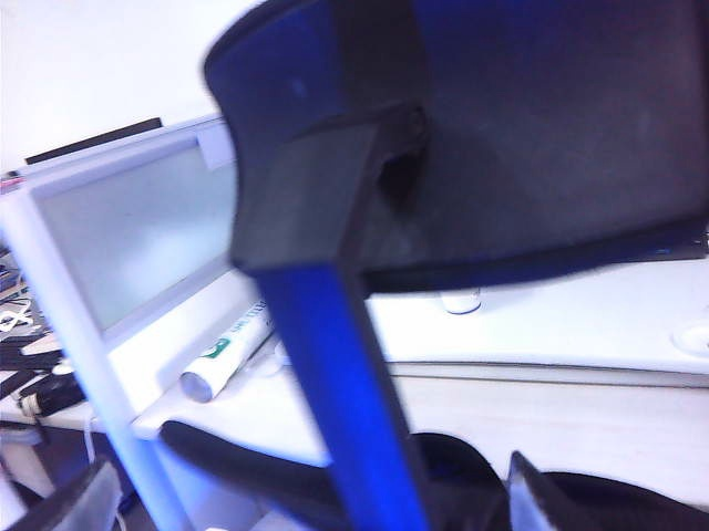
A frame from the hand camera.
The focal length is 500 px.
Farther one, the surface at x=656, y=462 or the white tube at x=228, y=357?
white tube at x=228, y=357
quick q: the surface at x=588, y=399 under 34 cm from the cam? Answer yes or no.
No
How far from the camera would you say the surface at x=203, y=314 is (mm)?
1034
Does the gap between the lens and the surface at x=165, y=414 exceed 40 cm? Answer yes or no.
Yes
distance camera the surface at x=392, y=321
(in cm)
89.5
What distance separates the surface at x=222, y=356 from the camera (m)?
0.903
